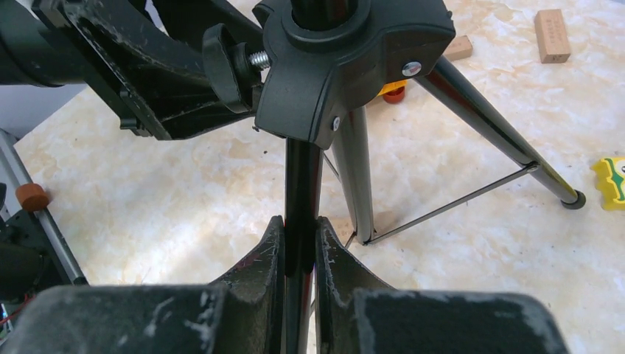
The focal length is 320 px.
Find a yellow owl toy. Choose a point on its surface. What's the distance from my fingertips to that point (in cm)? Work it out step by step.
Where the fingertips would meet: at (304, 223), depth ≈ 14.9 cm
Yellow owl toy: at (608, 169), depth ≈ 30.0 cm
Forward = object depth - fingertip depth = 30.0 - 14.9 = 15.1 cm
Right of the fingertips ≈ 28.6 cm
Down from the fingertips ≈ -3.0 cm
Distance = sqrt(forward^2 + right^2 + down^2) = sqrt(15.1^2 + 28.6^2 + (-3.0)^2) = 32.5 cm
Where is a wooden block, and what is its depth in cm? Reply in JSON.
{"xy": [554, 47], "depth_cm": 37.2}
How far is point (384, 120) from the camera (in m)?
0.393
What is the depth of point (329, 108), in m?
0.101
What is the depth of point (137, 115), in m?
0.179
